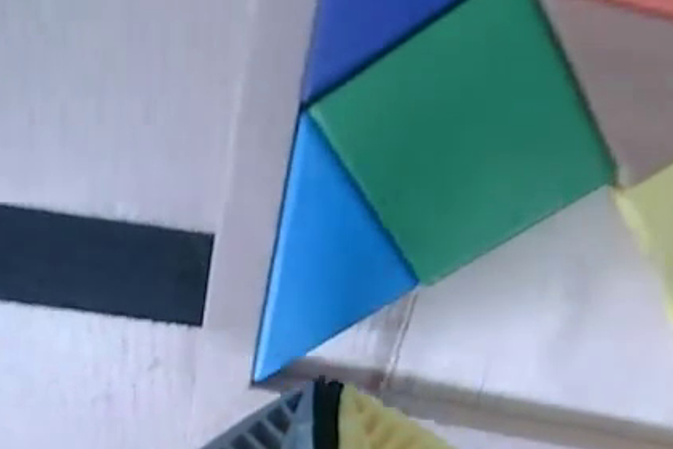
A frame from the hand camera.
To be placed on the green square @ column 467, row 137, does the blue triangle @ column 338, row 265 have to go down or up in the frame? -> up
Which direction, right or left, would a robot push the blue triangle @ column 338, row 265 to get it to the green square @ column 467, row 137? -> right
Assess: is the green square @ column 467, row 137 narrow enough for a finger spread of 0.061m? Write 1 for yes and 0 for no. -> 1
